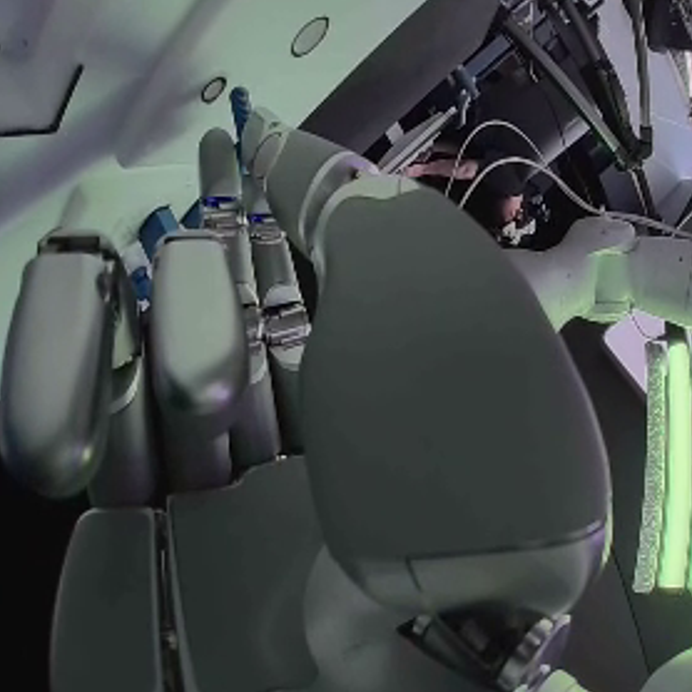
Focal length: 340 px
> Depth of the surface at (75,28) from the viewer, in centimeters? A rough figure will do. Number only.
4
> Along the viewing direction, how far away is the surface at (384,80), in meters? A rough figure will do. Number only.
0.29
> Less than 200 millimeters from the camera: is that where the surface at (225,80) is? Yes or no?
Yes
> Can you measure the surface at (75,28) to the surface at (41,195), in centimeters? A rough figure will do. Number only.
8
